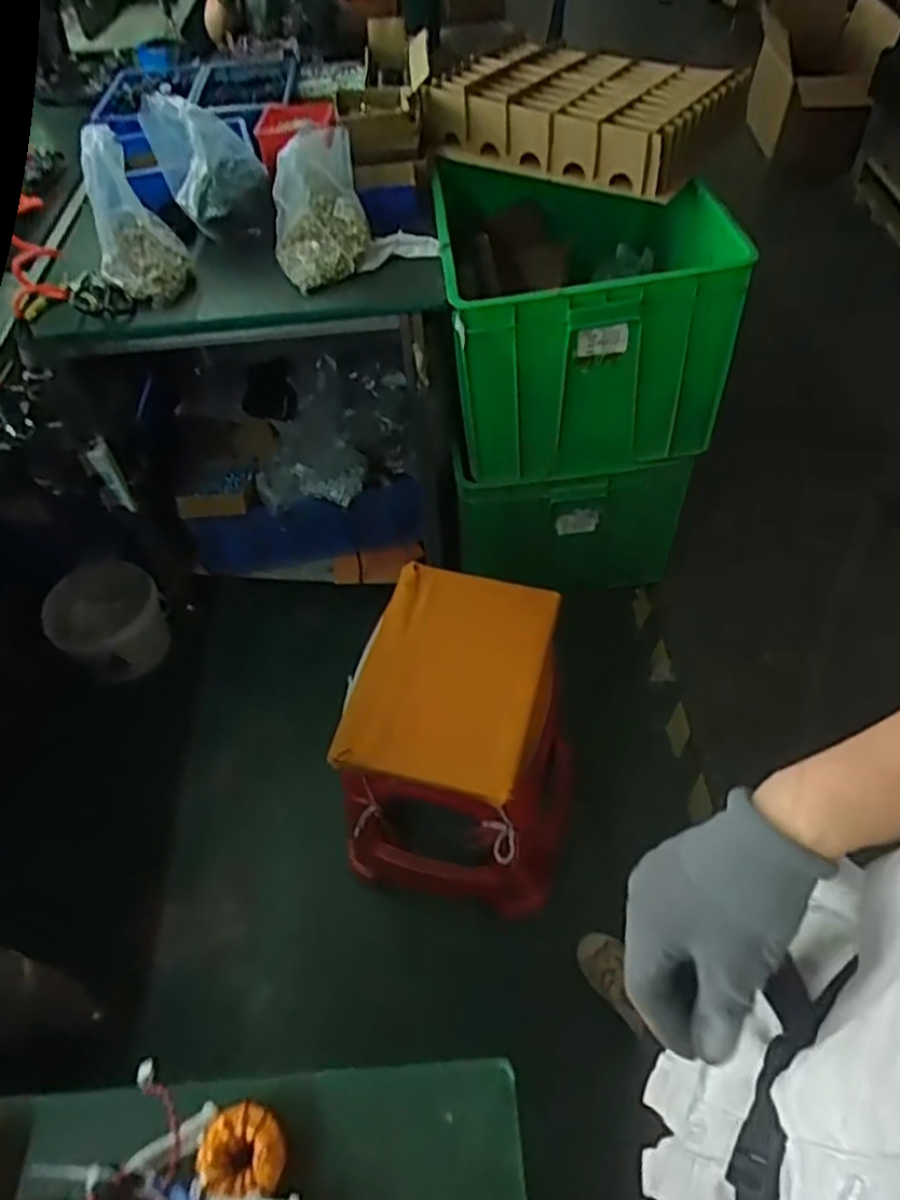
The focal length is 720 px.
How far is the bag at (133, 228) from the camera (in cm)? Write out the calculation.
Endpoints: (81, 131), (183, 295)
Actual size: about 28.6 cm
Size in the image = sqrt((183 - 81)^2 + (295 - 131)^2) = 193 px
Depth = focal length * actual size / size in the image = 720 * 28.6 / 193 = 106.7 cm
